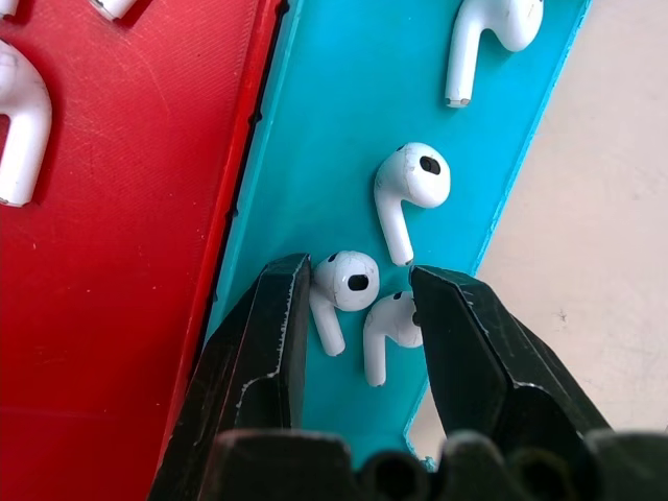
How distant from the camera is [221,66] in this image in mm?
84

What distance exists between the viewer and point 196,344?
9.4 centimetres

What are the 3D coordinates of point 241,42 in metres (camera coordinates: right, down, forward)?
(-0.018, -0.041, 0.083)

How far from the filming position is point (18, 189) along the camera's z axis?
0.080 meters

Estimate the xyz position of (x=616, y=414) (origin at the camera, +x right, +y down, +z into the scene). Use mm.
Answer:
(108, 63, 154)

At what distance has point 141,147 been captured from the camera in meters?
0.086

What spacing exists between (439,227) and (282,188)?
4.5 centimetres

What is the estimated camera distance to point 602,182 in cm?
11.8

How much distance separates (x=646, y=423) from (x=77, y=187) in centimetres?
20.7

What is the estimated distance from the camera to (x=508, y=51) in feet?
0.331

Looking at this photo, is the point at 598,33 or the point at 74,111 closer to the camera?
the point at 74,111

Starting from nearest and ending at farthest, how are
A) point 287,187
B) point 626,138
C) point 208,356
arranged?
1. point 208,356
2. point 287,187
3. point 626,138

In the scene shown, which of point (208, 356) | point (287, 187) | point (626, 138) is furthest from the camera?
point (626, 138)

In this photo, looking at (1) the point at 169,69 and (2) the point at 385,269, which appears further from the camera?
(2) the point at 385,269

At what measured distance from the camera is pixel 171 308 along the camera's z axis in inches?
3.75

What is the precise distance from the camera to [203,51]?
0.272 ft

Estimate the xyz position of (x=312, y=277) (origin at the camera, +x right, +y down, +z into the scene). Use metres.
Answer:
(-0.004, 0.007, 0.104)

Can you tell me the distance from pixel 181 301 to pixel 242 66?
5.3 cm

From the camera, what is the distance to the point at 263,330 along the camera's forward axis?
0.068 metres

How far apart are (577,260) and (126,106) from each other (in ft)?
0.417

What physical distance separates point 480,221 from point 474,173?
0.014m

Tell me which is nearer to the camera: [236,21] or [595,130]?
[236,21]
